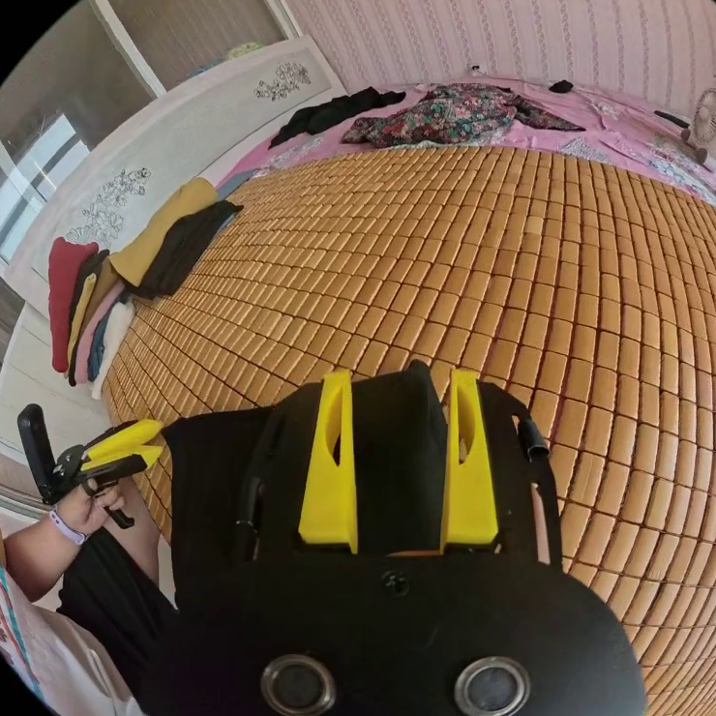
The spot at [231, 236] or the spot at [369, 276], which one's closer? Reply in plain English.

The nearer one is the spot at [369, 276].

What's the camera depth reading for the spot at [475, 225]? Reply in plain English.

Estimated at 11.8 inches.

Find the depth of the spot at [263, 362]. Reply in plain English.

12.6 inches from the camera.

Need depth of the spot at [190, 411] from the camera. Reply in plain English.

Approximately 13.3 inches.

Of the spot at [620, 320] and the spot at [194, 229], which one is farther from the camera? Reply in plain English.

Farther: the spot at [194, 229]

